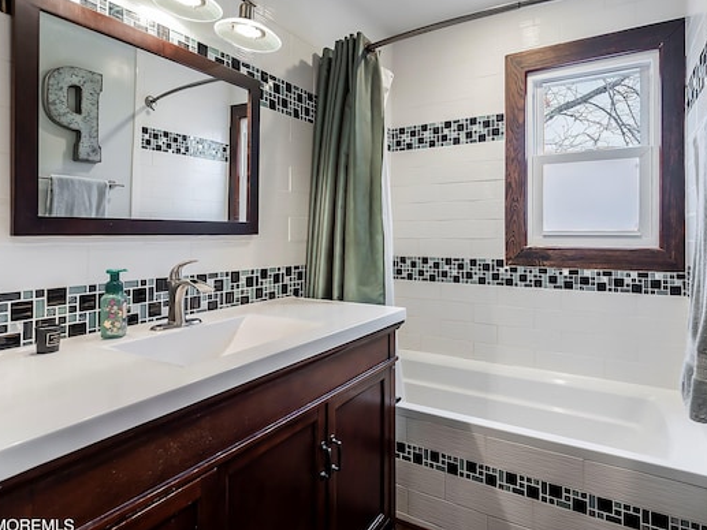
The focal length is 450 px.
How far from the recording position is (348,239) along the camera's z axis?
6.57ft

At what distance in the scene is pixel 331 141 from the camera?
2.05 m

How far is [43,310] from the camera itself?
1.22m

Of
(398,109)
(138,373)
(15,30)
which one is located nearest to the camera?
(138,373)

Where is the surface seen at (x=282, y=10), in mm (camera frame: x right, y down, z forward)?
(-312, -1132, 1981)

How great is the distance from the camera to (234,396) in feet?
3.24

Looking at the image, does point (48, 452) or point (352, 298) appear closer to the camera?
point (48, 452)

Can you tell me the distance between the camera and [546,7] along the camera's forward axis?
2.25 meters

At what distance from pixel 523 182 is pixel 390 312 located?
122 cm

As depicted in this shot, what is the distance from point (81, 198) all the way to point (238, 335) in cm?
64

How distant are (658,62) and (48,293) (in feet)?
8.52

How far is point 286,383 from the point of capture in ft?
3.73

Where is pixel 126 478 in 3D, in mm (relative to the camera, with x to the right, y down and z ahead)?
(-386, 365, 786)

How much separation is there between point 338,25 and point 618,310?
6.66ft

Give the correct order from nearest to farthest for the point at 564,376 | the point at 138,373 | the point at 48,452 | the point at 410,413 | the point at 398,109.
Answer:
the point at 48,452, the point at 138,373, the point at 410,413, the point at 564,376, the point at 398,109

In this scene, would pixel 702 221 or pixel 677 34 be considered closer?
pixel 702 221

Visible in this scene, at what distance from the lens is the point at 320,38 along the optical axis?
2192 millimetres

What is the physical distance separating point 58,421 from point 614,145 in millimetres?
2428

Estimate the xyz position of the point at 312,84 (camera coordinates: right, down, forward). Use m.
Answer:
(-0.19, -0.87, 2.15)

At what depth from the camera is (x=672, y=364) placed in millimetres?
2016

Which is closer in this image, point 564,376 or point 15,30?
point 15,30

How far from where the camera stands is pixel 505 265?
2420mm

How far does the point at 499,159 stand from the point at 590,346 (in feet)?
3.58
